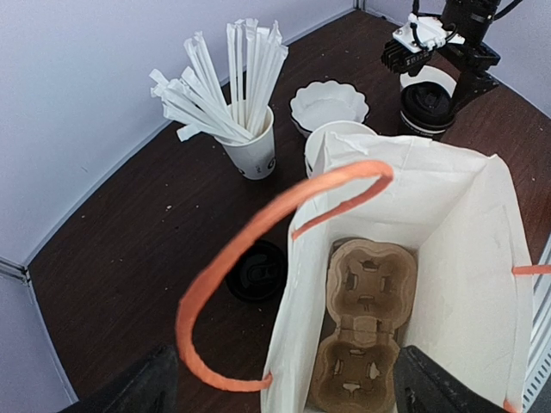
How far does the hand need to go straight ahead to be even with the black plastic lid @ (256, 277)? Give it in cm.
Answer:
26.4
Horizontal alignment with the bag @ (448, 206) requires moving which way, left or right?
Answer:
right
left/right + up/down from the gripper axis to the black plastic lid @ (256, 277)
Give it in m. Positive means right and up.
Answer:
(-0.041, -0.156)
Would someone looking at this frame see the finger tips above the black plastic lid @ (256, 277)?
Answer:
no
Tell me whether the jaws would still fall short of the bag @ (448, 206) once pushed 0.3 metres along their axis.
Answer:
no
